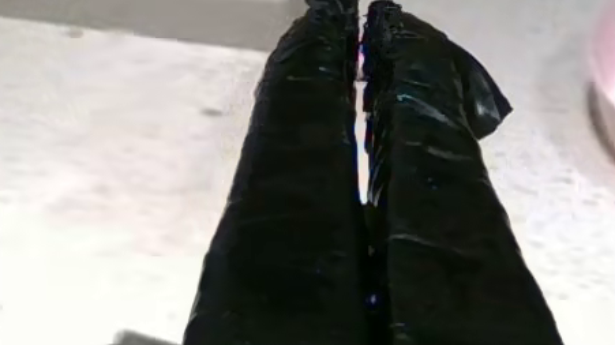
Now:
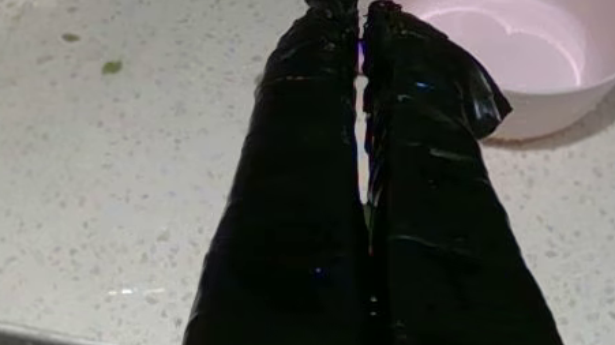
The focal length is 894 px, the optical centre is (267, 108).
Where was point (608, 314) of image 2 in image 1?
out of view
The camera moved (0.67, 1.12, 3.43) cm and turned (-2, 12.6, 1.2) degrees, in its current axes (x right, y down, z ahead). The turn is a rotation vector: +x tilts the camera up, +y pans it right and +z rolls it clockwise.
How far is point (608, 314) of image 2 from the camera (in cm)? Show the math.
Match in image 1: out of view, so can't triangulate
Depth by eye ≈ 33.7 cm
